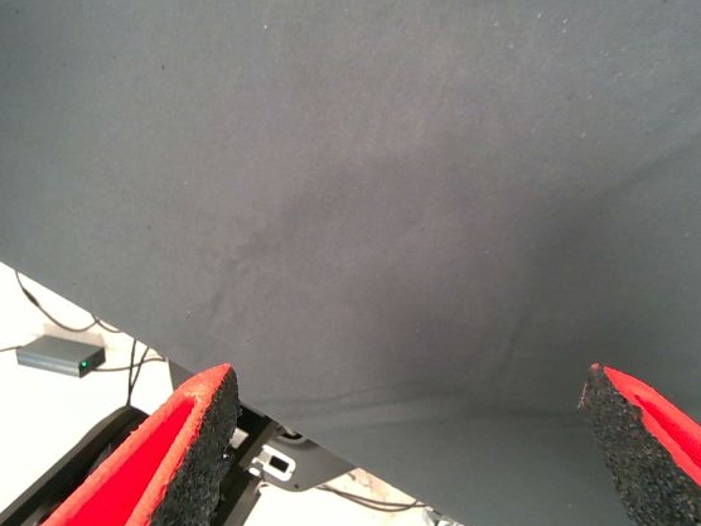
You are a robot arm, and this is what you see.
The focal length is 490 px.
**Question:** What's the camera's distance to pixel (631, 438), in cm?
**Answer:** Approximately 8.0 cm.

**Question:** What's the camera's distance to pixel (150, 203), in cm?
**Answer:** Approximately 21.4 cm.

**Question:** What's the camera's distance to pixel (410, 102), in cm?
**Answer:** Approximately 17.4 cm.

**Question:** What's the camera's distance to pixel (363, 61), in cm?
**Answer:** Approximately 17.4 cm.

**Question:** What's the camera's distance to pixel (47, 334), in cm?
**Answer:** Approximately 179.0 cm.

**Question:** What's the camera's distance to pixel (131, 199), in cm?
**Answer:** Approximately 21.6 cm.

